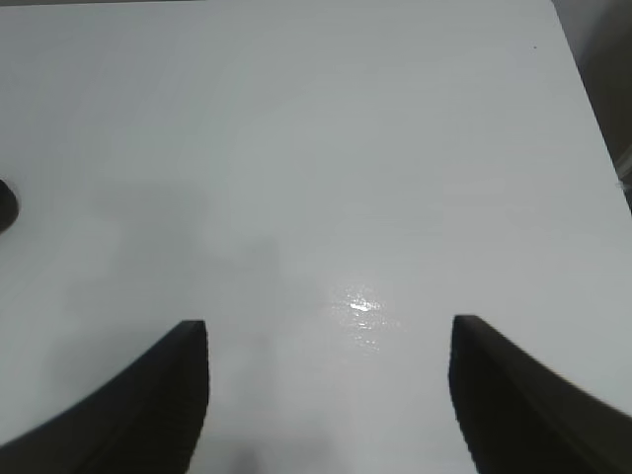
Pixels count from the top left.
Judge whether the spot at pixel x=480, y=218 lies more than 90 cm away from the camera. no
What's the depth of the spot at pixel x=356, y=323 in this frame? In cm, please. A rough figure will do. 36 cm
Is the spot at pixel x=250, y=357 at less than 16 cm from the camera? no
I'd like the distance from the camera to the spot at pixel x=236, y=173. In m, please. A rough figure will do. 0.44 m
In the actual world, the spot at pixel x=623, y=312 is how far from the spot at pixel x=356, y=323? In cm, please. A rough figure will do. 20 cm
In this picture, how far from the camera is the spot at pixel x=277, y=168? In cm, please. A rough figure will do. 45 cm
